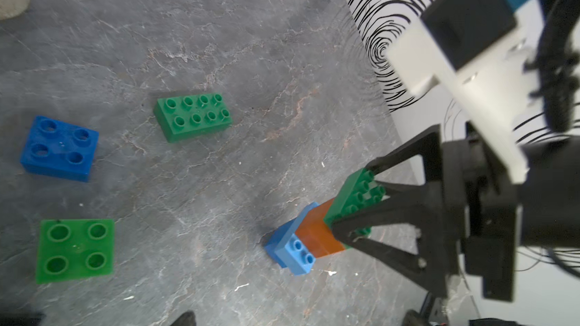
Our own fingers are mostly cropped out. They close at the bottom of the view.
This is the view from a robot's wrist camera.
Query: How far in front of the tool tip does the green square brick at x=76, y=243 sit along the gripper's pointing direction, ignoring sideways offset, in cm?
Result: 4.2
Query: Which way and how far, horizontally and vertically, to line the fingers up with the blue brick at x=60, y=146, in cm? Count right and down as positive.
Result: -15.6, -4.4
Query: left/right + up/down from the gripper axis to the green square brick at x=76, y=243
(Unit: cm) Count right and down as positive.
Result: -12.6, -0.4
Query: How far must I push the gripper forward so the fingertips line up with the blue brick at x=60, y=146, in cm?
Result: 8.6
